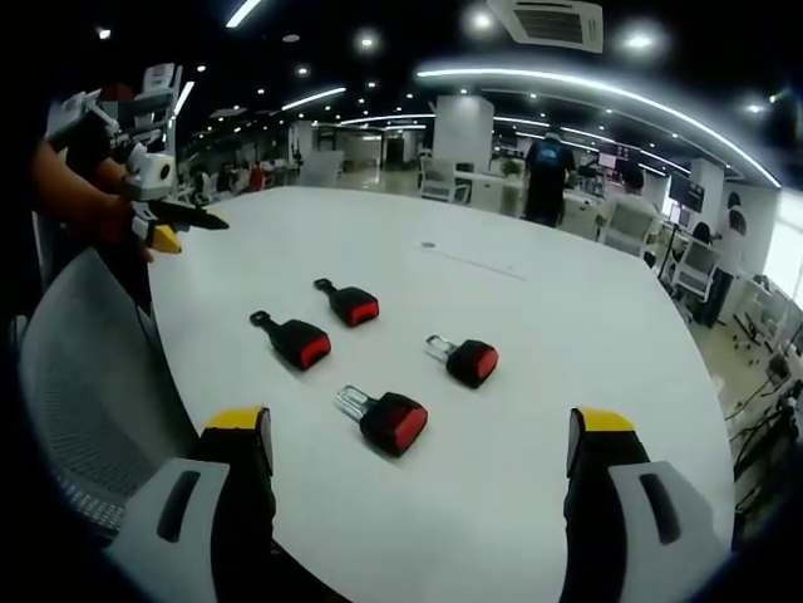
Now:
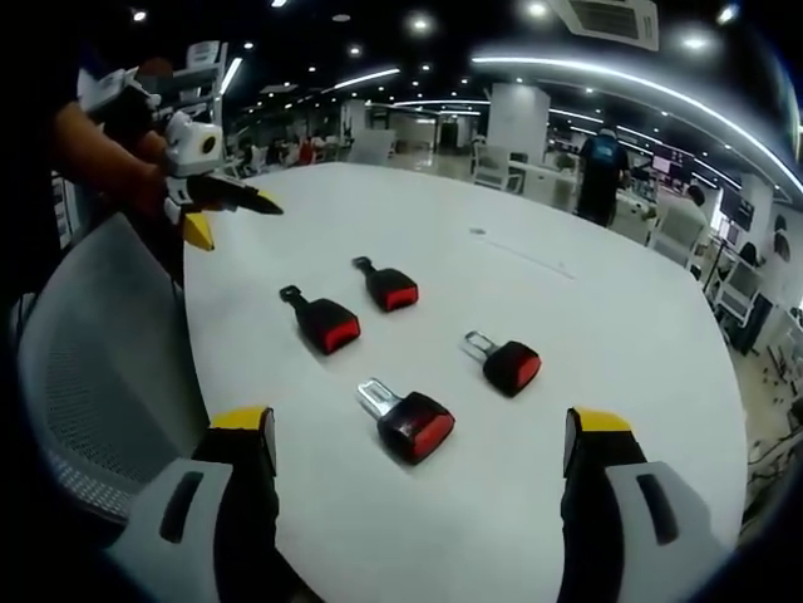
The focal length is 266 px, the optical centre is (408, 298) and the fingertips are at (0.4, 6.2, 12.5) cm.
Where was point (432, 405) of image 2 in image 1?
[406, 401]
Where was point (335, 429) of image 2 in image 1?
[319, 433]
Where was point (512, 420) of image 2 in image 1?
[479, 409]
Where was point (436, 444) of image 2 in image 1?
[414, 434]
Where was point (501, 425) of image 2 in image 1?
[469, 414]
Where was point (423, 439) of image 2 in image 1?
[402, 431]
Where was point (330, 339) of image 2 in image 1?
[305, 356]
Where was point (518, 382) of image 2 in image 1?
[479, 375]
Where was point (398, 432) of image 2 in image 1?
[379, 428]
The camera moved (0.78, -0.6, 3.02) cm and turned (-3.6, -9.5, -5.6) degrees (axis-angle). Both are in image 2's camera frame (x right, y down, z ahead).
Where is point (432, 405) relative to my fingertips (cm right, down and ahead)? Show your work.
Same point in image 1: (406, 401)
Lens distortion: small
Without the rotation = (406, 401) rotated by (3.6, 9.5, 5.6) degrees = (441, 385)
Disparity in y = 385 - 405 = -20 px
Pixels from centre = 385 - 298 = 87 px
Depth = (focal length × move down - pixels from centre × move ahead) / disparity = (266 × (-0.6) - 87 × 3.02) / (-20) = (-159.6 - 262.74) / (-20) = -422.34 / (-20) = 21.1 cm
Right of the camera ≈ 2.0 cm
Down from the camera ≈ 9.0 cm
Offset = (right, down, depth) - fingertips = (2.0, 9.0, 21.1) - (0.4, 6.2, 12.5) = (1.6, 2.8, 8.6) cm
Between the fingers? no
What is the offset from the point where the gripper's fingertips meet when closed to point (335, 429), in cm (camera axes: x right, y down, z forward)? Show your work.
Same point in image 1: (319, 433)
Lens distortion: too large to triangulate
Depth by eye ≈ 20.6 cm
Right of the camera ≈ -6.3 cm
Down from the camera ≈ 11.4 cm
Offset = (right, down, depth) - fingertips = (-6.3, 11.4, 20.6) - (0.4, 6.2, 12.5) = (-6.7, 5.2, 8.1) cm
Between the fingers? no
